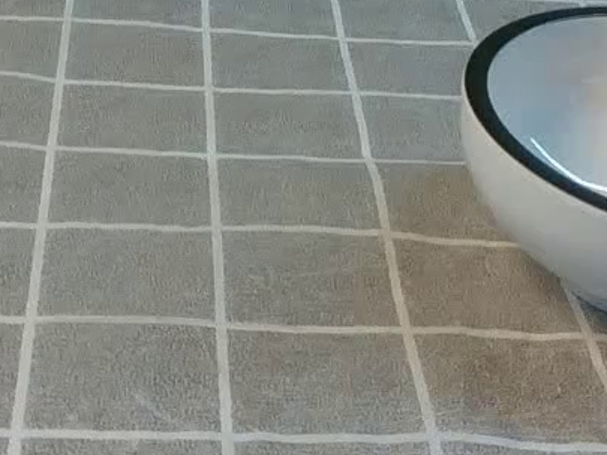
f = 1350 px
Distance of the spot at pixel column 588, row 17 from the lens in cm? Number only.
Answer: 38.6
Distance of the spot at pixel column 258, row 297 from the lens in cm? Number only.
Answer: 35.0
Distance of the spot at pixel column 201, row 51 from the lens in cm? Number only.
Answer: 44.9
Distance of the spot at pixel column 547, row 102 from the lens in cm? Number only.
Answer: 37.8
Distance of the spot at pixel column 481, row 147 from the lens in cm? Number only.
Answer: 33.2
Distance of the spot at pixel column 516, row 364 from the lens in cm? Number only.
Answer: 34.1
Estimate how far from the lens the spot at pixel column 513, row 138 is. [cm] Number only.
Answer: 32.6
